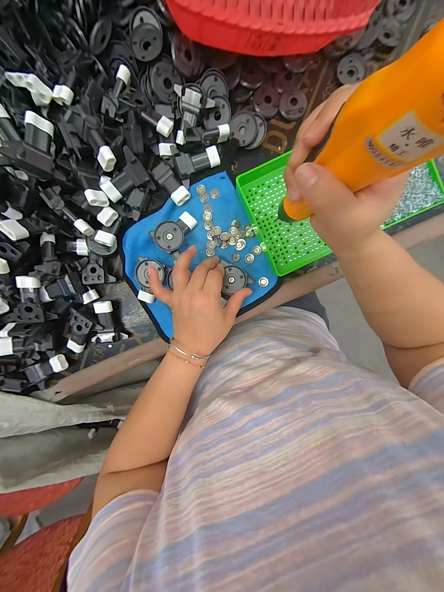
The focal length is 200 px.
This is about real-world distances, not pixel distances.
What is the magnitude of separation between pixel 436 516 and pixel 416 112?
220mm

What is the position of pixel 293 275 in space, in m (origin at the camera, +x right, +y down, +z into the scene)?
(0.113, -0.032, 0.318)

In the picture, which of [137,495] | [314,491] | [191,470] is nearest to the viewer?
[314,491]

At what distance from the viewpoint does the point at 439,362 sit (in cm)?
20.4

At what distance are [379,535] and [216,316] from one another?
0.667 ft

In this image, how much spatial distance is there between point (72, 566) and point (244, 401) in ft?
0.758

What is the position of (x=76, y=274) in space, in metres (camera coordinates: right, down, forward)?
(-0.214, -0.031, 0.297)

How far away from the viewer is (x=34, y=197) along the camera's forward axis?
10.29 inches

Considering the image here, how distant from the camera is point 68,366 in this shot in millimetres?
323

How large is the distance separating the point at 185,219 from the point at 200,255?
0.188ft

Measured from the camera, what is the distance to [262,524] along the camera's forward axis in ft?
0.513

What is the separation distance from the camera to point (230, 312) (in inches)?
10.53

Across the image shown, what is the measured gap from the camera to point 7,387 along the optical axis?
0.315 meters

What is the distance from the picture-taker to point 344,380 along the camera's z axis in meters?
0.225

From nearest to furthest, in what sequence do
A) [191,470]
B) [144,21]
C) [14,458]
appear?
[191,470] → [144,21] → [14,458]

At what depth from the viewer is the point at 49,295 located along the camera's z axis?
29.8 cm

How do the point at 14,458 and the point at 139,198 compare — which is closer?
the point at 139,198

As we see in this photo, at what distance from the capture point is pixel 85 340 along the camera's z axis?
322 millimetres

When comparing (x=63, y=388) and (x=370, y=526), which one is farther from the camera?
(x=63, y=388)

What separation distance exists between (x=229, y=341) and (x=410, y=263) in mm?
253

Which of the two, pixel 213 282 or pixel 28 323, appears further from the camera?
pixel 28 323

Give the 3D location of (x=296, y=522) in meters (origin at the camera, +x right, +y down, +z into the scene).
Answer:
(0.056, 0.169, 0.151)

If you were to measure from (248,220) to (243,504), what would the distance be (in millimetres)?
318
